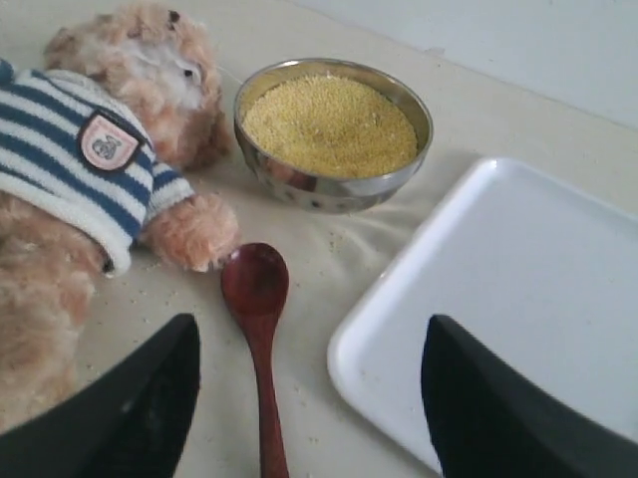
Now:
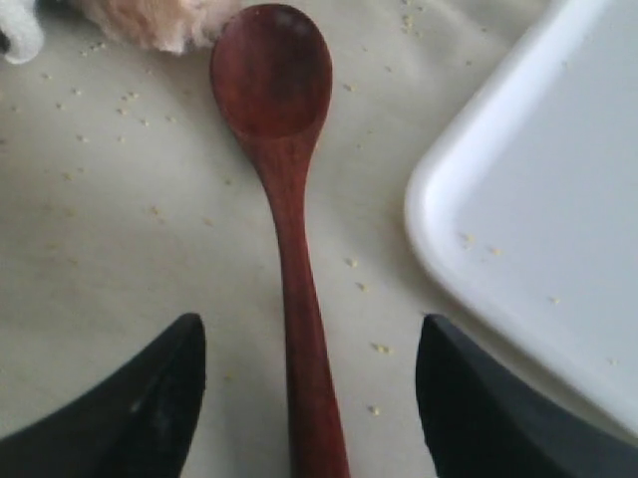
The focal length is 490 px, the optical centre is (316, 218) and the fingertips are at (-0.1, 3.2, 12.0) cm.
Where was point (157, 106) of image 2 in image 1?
[188, 300]
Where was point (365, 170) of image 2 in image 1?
[307, 334]
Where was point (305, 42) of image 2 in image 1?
[273, 264]
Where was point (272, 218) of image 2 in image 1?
[253, 363]
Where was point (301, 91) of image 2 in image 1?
[271, 290]
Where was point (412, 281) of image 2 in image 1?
[332, 400]
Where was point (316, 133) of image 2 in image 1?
[279, 313]
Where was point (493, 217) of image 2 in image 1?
[380, 360]
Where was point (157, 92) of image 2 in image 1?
[189, 292]
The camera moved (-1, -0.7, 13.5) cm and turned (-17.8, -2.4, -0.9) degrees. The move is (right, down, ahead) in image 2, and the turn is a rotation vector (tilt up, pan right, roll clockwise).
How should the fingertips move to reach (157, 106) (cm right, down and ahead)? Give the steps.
In image 1: (188, 300)
Lens distortion: small
With the camera's turn undone = (188, 300) rotated by (17.8, 2.4, 0.9) degrees = (210, 145)
Parallax in x = 210 - 157 = 53 px
Pixels from centre = 210 - 316 = -106 px
Depth = (focal length × move right - pixels from centre × move ahead) / parallax = (490 × (-1) - (-106) × 13.5) / 53 = (-490 - (-1431)) / 53 = 941 / 53 = 17.8 cm
Right of the camera = (x - centre x) × depth / focal length = (157 - 316) × 17.8 / 490 = -5.8 cm
Down from the camera = (y - centre y) × depth / focal length = (106 - 218) × 17.8 / 490 = -4.1 cm
Offset = (right, down, depth) - fingertips = (-5.8, -4.1, 17.8) - (-0.1, 3.2, 12.0) = (-5.7, -7.3, 5.8) cm
Would closing now pinch that exact spot? no
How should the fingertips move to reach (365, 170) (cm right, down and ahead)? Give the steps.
In image 1: (307, 334)
Lens distortion: small
With the camera's turn undone = (307, 334) rotated by (17.8, 2.4, 0.9) degrees = (327, 180)
Parallax in x = 327 - 365 = -38 px
Pixels from centre = 327 - 316 = 11 px
Depth = (focal length × move right - pixels from centre × move ahead) / parallax = (490 × (-1) - 11 × 13.5) / (-38) = (-490 - 148.5) / (-38) = -638.5 / (-38) = 16.8 cm
Right of the camera = (x - centre x) × depth / focal length = (365 - 316) × 16.8 / 490 = 1.7 cm
Down from the camera = (y - centre y) × depth / focal length = (170 - 218) × 16.8 / 490 = -1.6 cm
Offset = (right, down, depth) - fingertips = (1.7, -1.6, 16.8) - (-0.1, 3.2, 12.0) = (1.8, -4.8, 4.8) cm
Would closing now pinch that exact spot? no
